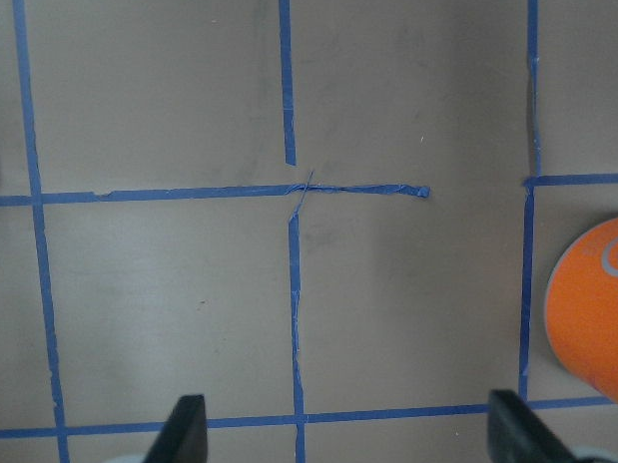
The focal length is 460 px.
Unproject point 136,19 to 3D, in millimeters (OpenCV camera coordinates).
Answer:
(-158, -194, 425)

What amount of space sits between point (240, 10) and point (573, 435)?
554 millimetres

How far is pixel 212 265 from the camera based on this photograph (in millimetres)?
456

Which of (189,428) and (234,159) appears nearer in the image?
(189,428)

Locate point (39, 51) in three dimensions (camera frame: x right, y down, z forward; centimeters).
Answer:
(-24.7, -16.5, 42.5)

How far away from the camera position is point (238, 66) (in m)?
0.434

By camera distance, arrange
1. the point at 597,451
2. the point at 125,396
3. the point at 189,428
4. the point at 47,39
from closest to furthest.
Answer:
the point at 189,428 < the point at 47,39 < the point at 125,396 < the point at 597,451

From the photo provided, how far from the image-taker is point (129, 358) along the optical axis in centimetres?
46.3

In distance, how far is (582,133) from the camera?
45.7 centimetres

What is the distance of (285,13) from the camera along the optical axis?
0.430 m

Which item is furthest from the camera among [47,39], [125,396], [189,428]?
[125,396]

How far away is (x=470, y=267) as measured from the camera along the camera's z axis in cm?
46.8

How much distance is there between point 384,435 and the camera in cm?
48.6

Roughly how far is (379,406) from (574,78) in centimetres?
38.1

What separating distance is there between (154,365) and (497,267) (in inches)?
14.20

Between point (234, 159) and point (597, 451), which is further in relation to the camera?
point (597, 451)

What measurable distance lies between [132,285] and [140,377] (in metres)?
0.095

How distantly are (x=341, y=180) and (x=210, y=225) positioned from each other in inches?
5.33

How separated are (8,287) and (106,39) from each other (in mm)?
256

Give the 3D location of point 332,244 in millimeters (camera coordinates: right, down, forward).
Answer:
(24, 13, 459)

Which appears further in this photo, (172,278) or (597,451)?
(597,451)

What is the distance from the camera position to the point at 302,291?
46.3 cm

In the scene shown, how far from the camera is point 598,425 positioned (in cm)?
49.7
